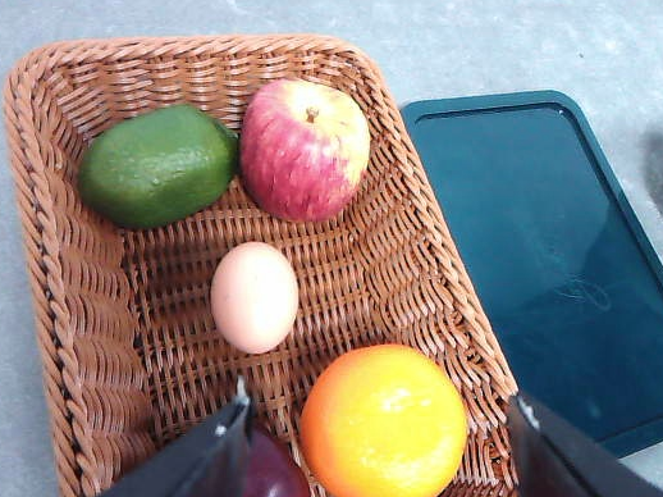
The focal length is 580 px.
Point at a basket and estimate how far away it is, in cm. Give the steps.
Position in the image: (82, 325)
Edges: (39, 344), (468, 279)
Span in pixels = √((468 - 39)² + (344 - 279)²) = 434 px
True span ≈ 19.8 cm
Depth = focal length · true span / span in pixels = 580 · 19.8 / 434 = 26.5 cm
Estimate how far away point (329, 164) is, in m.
0.299
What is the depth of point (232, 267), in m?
0.289
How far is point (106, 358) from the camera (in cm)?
26.0
